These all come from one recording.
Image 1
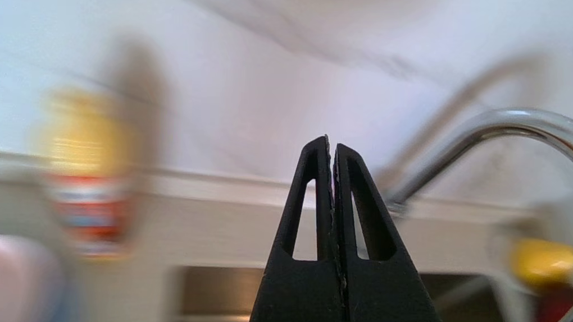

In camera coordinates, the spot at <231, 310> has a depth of 442 millimeters.
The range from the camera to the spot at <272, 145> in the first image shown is 454 millimeters.
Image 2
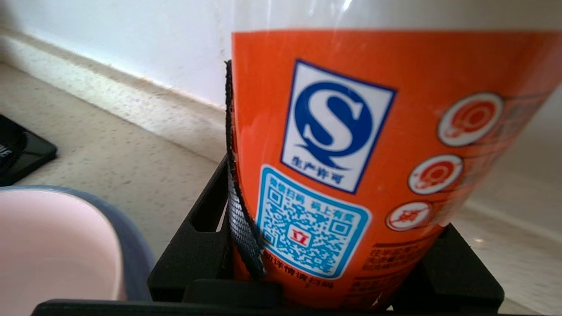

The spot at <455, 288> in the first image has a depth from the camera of 578 millimeters.
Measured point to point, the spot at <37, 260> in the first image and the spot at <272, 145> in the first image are 288 millimeters apart.
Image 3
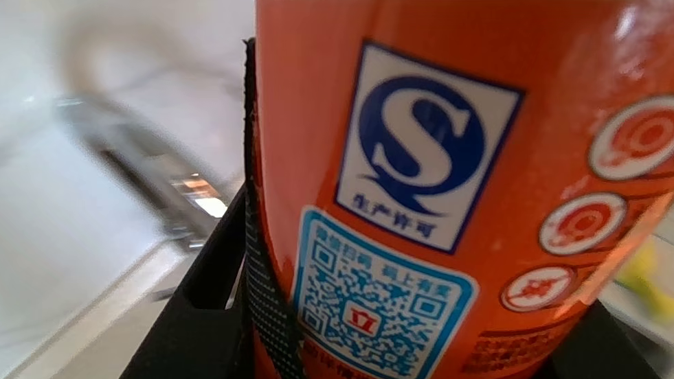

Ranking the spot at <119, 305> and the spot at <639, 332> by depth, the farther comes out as the spot at <119, 305>.
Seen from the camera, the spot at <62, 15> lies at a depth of 376 millimeters.
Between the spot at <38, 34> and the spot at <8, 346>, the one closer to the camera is the spot at <38, 34>.
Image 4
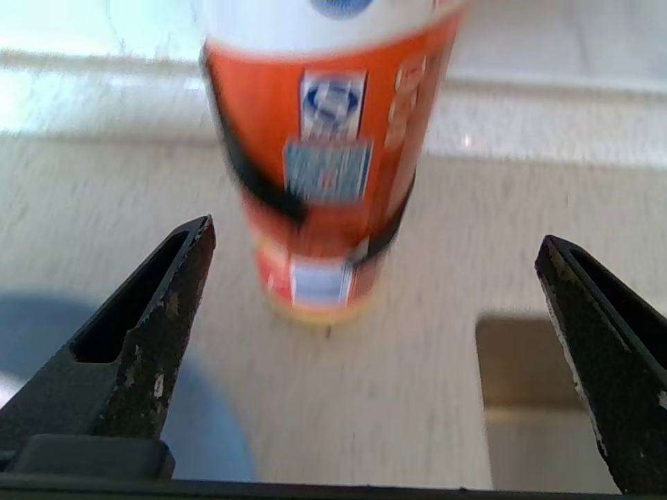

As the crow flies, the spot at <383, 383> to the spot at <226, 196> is 133 millimeters.
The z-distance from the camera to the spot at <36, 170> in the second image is 230 millimeters.
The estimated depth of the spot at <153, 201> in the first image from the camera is 493 millimeters.
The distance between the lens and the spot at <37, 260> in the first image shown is 391 millimeters.
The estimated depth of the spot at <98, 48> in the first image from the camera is 327 millimeters.
